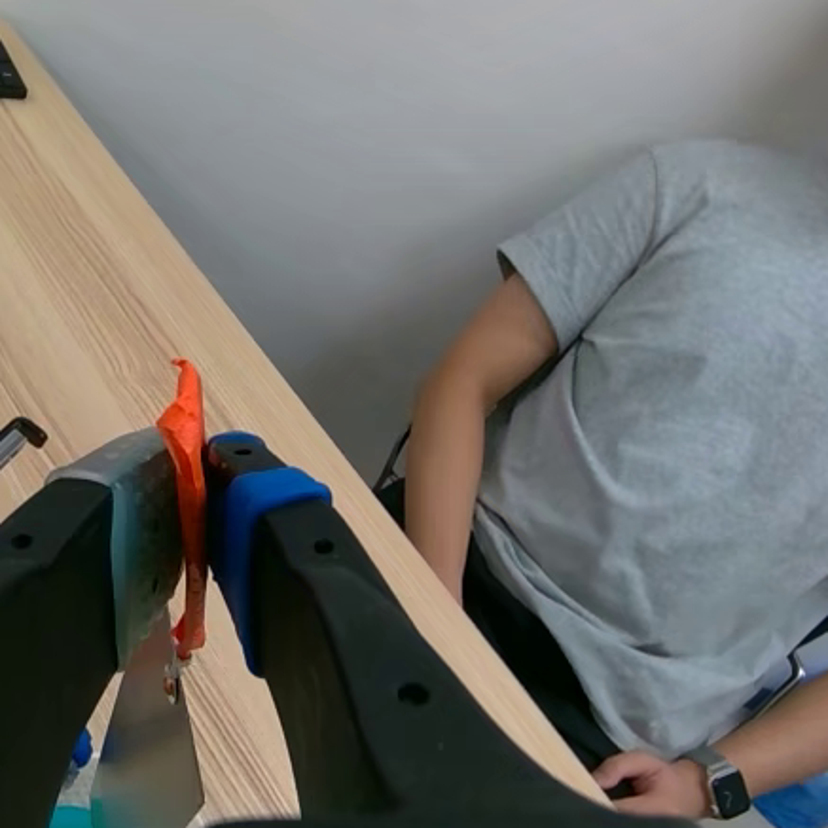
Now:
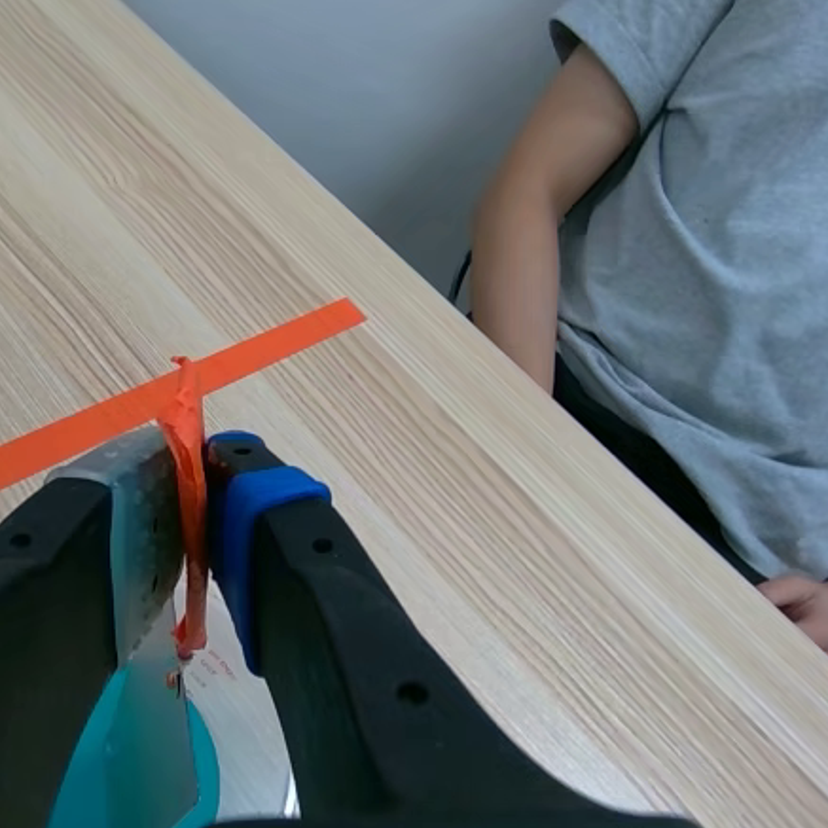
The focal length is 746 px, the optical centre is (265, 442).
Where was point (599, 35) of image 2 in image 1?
[533, 272]
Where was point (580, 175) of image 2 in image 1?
[507, 379]
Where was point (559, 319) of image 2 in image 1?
[477, 502]
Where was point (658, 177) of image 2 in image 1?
[569, 393]
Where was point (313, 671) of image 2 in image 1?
on the gripper
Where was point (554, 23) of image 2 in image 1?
[499, 253]
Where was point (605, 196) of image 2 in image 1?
[526, 397]
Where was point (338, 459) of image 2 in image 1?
hidden
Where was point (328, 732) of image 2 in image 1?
on the gripper
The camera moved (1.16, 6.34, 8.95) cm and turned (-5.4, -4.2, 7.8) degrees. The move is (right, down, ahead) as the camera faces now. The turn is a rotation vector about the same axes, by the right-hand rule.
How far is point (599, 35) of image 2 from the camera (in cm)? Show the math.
Same point in image 1: (533, 272)
Lens distortion: too large to triangulate
Depth by eye ≈ 61.3 cm
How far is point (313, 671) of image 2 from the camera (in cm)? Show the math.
Same point in image 1: it moves with the camera, so can't triangulate
Depth by eye ≈ 7.9 cm
